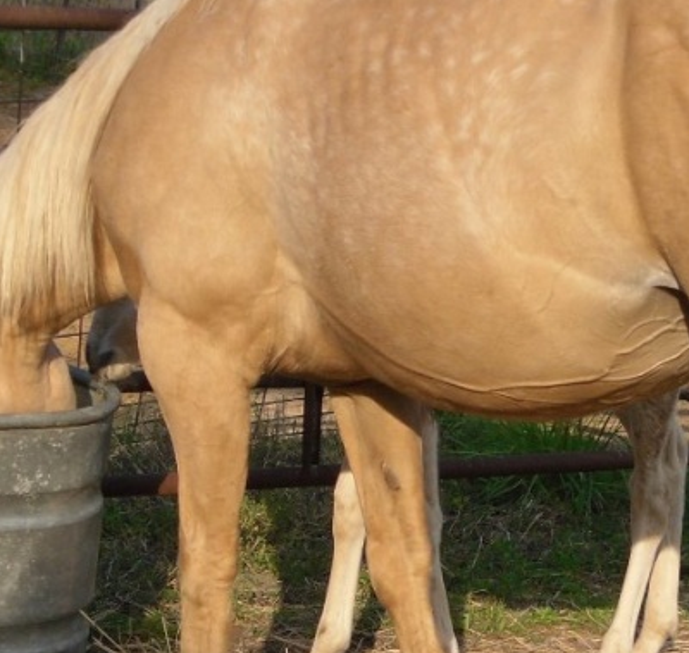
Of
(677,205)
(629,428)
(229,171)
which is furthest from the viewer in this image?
(629,428)

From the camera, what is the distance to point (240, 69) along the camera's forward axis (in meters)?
3.25

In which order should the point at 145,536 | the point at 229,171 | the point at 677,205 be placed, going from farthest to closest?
the point at 145,536 > the point at 229,171 > the point at 677,205

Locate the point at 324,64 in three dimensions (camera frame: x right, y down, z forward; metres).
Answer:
(-0.04, -0.50, 3.08)

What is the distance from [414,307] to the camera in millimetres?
2895

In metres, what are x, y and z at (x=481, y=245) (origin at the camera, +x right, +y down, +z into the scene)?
(0.24, -0.14, 2.73)

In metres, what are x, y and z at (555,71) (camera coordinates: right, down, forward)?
(0.35, -0.42, 2.65)

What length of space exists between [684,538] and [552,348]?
2954 mm

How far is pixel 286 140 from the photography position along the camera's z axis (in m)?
3.12

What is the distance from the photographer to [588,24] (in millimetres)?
2638

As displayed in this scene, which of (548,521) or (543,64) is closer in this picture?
(543,64)

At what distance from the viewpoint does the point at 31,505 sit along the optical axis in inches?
149

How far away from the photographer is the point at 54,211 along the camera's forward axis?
12.3 feet

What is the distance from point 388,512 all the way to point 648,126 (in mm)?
1332

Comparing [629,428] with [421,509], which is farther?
[629,428]

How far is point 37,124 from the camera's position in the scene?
12.4 ft

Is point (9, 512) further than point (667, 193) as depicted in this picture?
Yes

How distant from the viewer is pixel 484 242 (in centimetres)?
272

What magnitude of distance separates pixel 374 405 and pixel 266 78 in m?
0.80

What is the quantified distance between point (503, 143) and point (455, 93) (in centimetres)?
16

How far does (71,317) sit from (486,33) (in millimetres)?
1499

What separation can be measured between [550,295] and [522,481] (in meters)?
3.17

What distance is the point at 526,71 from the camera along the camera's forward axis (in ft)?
8.80
